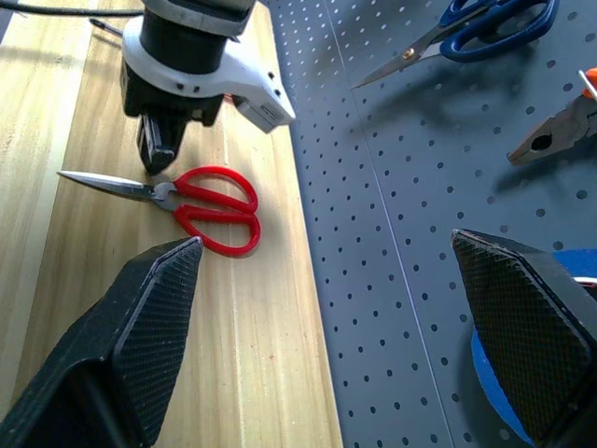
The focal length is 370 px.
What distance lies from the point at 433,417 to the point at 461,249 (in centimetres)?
22.0

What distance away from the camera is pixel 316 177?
0.420 metres

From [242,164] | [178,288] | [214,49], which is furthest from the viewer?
[242,164]

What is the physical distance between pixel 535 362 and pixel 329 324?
298mm

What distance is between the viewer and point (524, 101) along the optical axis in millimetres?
263

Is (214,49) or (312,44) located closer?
(214,49)

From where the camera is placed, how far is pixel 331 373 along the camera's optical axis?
34.1 cm

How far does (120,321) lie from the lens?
0.061m

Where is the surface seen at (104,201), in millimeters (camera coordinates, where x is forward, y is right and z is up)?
(268, -140, 15)

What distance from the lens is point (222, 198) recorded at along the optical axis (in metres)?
0.332

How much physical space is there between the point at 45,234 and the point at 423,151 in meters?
0.292

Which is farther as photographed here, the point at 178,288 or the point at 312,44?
the point at 312,44

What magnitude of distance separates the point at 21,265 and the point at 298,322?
218mm

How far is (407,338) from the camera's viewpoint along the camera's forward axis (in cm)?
29.3

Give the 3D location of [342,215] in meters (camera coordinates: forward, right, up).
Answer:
(0.376, 0.049, 0.007)

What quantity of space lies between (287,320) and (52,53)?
29.5 cm

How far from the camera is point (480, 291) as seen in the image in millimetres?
88

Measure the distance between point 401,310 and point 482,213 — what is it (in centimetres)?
9.9

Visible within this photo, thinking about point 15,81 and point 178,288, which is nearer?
point 178,288

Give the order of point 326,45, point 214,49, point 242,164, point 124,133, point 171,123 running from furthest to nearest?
point 326,45 > point 242,164 > point 124,133 > point 171,123 > point 214,49

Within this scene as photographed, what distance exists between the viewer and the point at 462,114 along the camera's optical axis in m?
0.298

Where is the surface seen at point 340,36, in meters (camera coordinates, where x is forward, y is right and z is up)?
(0.444, 0.056, 0.225)

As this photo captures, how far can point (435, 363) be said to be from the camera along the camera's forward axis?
271mm
